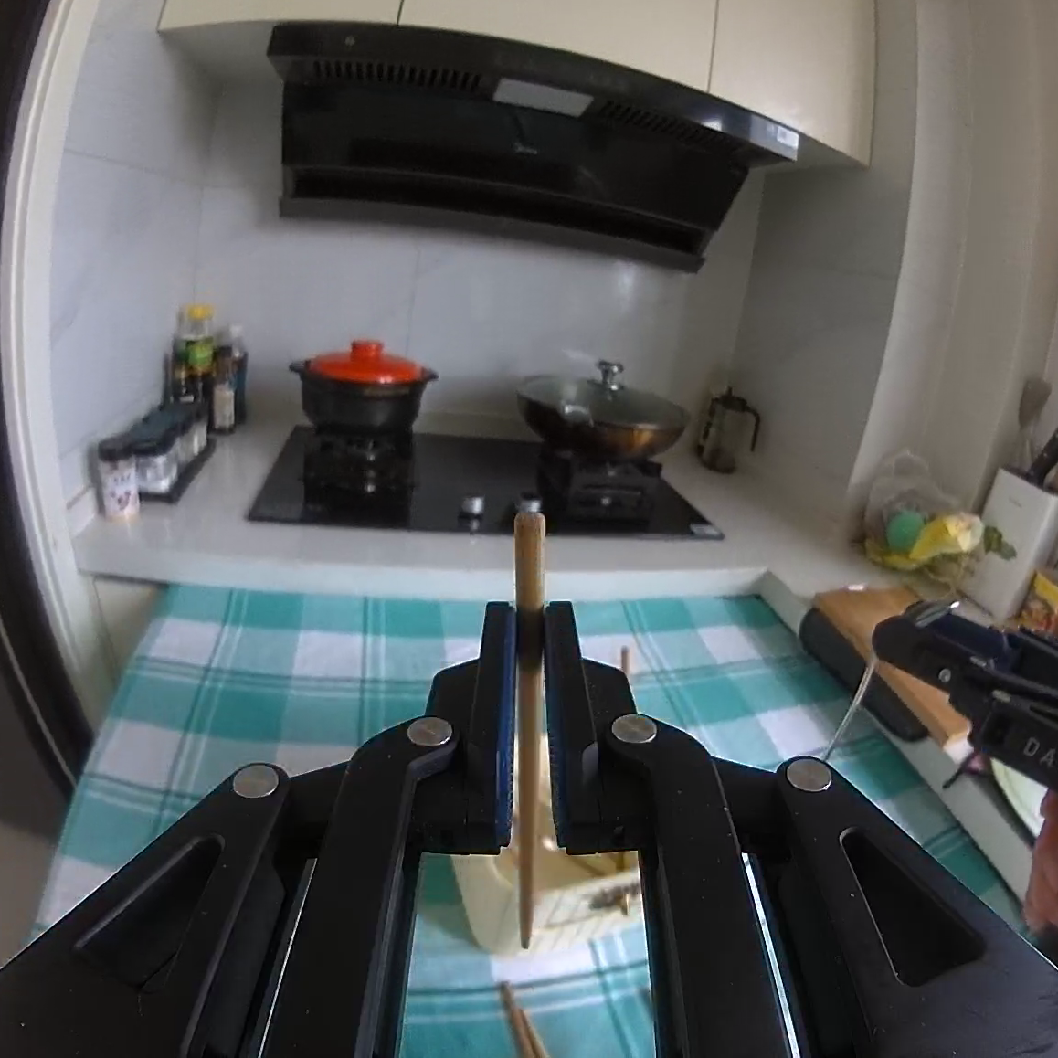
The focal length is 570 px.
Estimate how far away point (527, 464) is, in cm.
110.6
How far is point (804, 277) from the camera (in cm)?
105.8
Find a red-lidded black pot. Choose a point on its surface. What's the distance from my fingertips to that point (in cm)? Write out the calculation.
Where the fingertips would meet: pixel (522, 622), depth ≈ 13.1 cm
Red-lidded black pot: pixel (363, 392), depth ≈ 84.2 cm
Forward = object depth − fingertip depth = 84.2 − 13.1 = 71.1 cm
Right of the fingertips ≈ -24.7 cm
Down from the fingertips ≈ -16.3 cm
Total distance = √(forward² + right² + down²) = √(71.1² + (-24.7)² + (-16.3)²) = 77.0 cm
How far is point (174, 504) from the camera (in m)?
0.728
